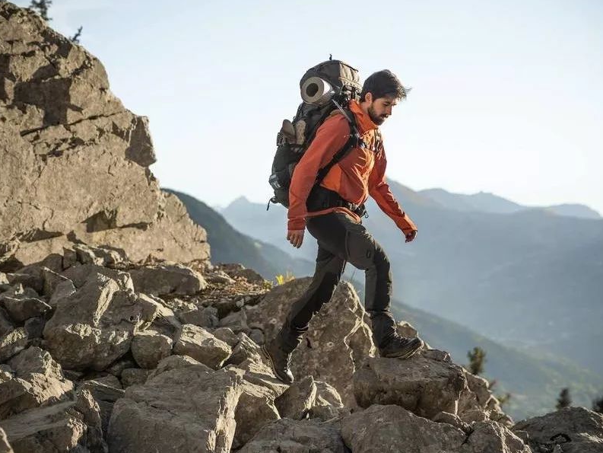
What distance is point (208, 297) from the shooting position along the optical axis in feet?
33.5

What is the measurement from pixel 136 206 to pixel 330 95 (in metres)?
7.60

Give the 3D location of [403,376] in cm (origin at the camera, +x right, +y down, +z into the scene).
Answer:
(114, 168, 599)

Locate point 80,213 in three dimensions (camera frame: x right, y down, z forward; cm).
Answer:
(-476, -28, 1171)

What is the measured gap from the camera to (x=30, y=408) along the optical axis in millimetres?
5224

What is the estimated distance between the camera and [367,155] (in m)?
6.39

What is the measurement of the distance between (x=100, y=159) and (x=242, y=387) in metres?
7.87

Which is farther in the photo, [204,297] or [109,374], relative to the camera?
[204,297]

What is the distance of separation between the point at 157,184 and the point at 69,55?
11.6ft

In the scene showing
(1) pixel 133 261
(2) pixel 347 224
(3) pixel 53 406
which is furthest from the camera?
(1) pixel 133 261

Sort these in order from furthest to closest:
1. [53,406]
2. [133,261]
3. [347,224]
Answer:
[133,261]
[347,224]
[53,406]

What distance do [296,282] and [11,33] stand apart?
7614mm

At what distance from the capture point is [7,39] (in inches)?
426

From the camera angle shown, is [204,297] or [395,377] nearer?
[395,377]

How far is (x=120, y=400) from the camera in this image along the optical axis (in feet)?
18.4

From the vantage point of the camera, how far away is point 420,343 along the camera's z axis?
622 centimetres

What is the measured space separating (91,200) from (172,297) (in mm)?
3455

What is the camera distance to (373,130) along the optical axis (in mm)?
6467

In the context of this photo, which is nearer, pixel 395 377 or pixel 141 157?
pixel 395 377

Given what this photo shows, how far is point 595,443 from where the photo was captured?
617cm

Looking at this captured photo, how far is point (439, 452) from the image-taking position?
5200 millimetres

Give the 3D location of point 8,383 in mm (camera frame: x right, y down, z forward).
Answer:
(-2803, 1501, 5199)

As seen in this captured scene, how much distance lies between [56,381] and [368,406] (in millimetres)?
3414
